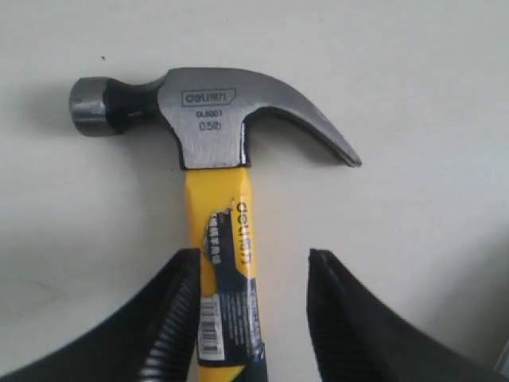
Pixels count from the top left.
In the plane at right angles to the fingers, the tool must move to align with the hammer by 1.8 centimeters left and 4.6 centimeters up.
